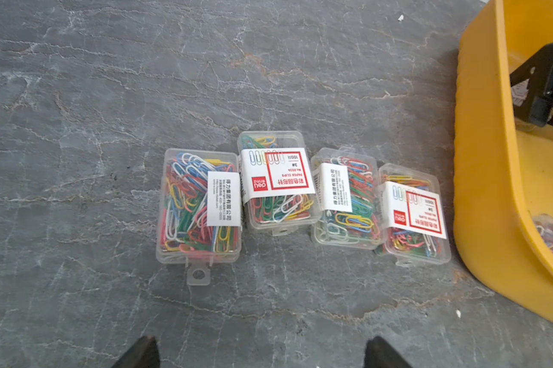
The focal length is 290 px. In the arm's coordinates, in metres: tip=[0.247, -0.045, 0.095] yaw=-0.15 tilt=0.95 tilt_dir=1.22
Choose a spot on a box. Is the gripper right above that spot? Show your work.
Box: at (485, 189)
Spot straight below the gripper: (222, 339)
Gap right in the picture ≈ 0.186 m
Gap up in the picture ≈ 0.095 m
Picture right, in the arm's axes = (cos(yaw), sin(yaw)) = (cos(-0.15), sin(-0.15)) = (0.989, -0.149)
Picture up, in the arm's axes = (-sin(yaw), cos(yaw)) = (0.149, 0.989)
Move = gap right · picture right + gap up · picture up = 0.186 · (0.989, -0.149) + 0.095 · (0.149, 0.989) = (0.198, 0.066) m
Target = tip + move = (0.247, -0.045) + (0.198, 0.066) = (0.445, 0.021) m
Distance to move = √(0.198² + 0.066²) = 0.209 m
Lined up (within 0.02 m)? 0.209 ≥ 0.02, so no
